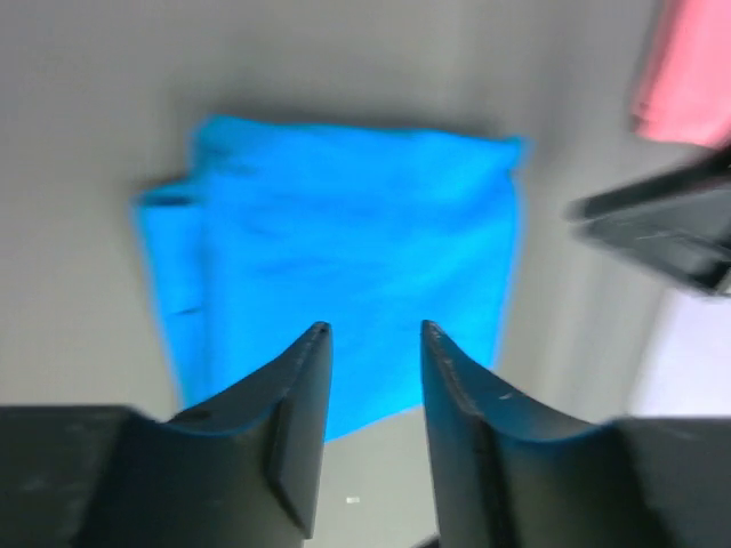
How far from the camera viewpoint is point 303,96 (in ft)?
0.770

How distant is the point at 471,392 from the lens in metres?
0.087

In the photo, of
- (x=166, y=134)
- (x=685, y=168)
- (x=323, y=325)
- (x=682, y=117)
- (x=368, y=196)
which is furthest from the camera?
(x=682, y=117)

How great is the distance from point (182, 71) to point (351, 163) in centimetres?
9.1

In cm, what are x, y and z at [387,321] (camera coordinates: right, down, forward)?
(1.1, 3.0, 28.9)

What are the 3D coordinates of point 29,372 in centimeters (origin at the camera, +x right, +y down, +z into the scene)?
(-15.9, 4.6, 20.5)

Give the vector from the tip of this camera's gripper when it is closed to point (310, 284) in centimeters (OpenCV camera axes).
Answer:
(-3.5, -1.4, 9.7)

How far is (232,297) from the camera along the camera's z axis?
0.220 meters

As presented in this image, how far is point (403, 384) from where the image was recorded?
31.7cm

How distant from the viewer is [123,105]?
191 mm

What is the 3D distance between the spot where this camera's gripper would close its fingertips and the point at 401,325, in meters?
0.151

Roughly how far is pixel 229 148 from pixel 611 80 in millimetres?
352

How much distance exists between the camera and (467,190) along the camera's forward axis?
0.294 meters

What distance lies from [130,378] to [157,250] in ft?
0.253

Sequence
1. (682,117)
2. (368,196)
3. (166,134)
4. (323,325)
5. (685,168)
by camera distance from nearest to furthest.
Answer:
(323,325) < (166,134) < (368,196) < (685,168) < (682,117)

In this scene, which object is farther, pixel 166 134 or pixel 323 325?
pixel 166 134

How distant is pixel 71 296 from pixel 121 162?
6.6 cm

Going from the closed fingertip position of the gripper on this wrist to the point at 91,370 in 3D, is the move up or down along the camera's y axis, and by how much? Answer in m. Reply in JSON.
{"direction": "down", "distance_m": 0.029}

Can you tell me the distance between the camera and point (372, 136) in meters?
0.243

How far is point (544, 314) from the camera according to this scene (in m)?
0.461

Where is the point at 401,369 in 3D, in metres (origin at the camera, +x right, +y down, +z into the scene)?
(0.021, 0.066, 0.310)

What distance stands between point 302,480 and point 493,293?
0.875 ft

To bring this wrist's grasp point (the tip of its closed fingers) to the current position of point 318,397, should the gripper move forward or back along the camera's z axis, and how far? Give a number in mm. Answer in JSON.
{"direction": "back", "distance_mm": 35}

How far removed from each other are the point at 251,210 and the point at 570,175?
1.012 ft

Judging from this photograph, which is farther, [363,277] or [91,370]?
[363,277]

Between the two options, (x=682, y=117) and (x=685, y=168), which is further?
(x=682, y=117)

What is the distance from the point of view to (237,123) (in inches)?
7.96
